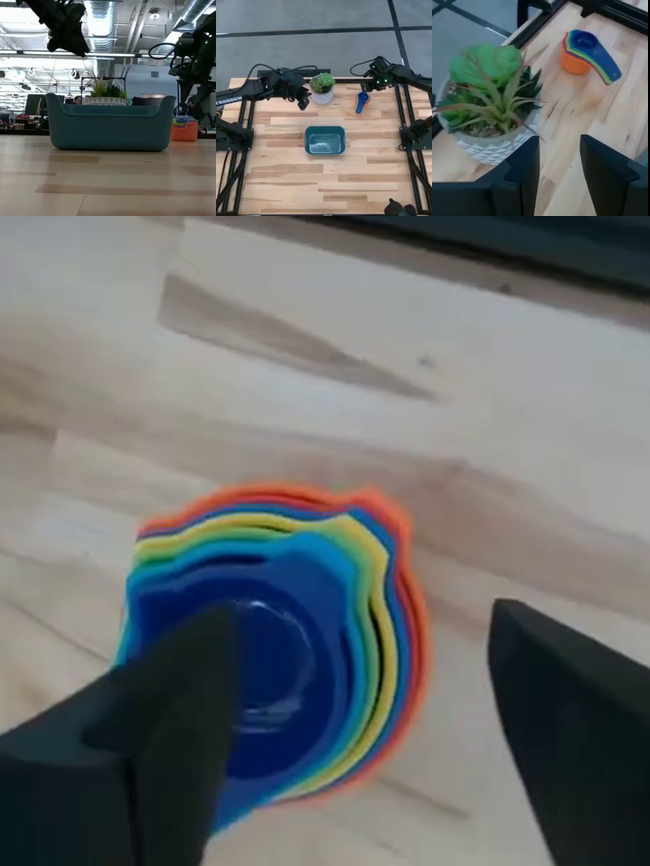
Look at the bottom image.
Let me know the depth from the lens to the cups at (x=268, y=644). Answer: 0.147 m
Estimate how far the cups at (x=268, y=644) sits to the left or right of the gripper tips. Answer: left by 0.020 m
